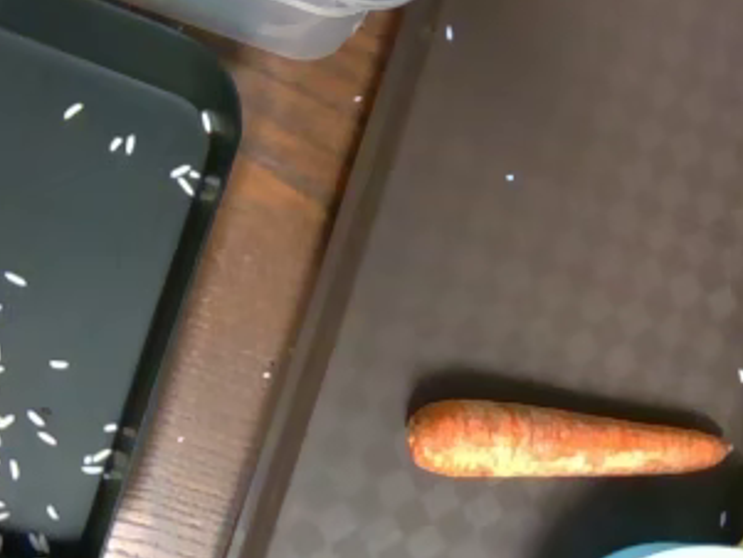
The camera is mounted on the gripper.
A gripper closing on the carrot needs an opening of about 23 mm.
From the viewpoint of this photo, the carrot is 283 mm away.
